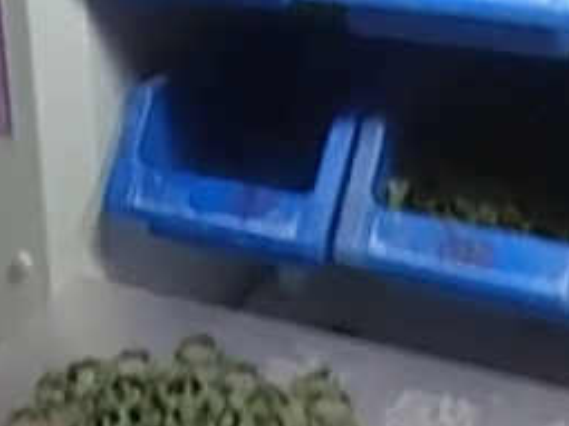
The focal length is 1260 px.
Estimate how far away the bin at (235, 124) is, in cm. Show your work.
Edges: (290, 17), (240, 250)
True size ≈ 12.9 cm
Size in pixels = sqrt((290 - 240)^2 + (250 - 17)^2) = 238 px
Depth = focal length * true size / size in pixels = 1260 * 12.9 / 238 = 68.3 cm
